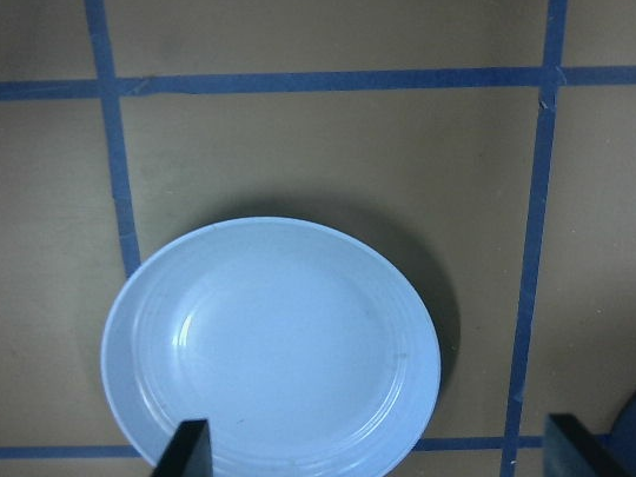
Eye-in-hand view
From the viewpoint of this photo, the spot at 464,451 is thirty-seven centimetres away.
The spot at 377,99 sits thirty centimetres from the camera.
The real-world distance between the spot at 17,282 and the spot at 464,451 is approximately thirty-one centimetres.
